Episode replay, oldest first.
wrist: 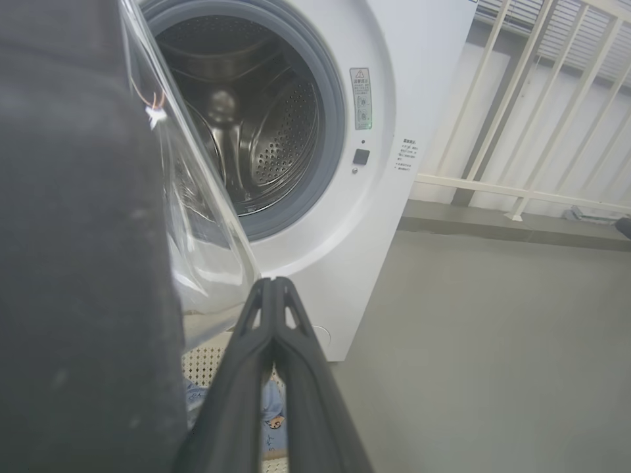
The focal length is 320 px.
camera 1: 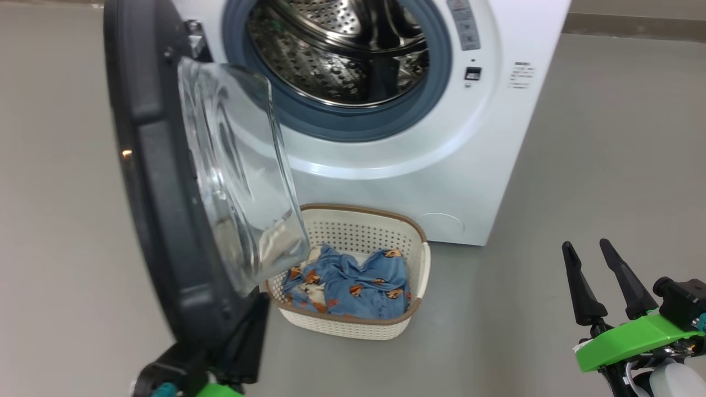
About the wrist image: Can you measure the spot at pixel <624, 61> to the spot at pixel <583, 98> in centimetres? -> 19.2 cm
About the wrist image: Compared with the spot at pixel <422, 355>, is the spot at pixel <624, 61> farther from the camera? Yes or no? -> yes
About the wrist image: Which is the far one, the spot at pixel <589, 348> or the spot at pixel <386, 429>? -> the spot at pixel <589, 348>
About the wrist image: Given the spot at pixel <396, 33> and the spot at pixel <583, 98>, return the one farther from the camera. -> the spot at pixel <583, 98>
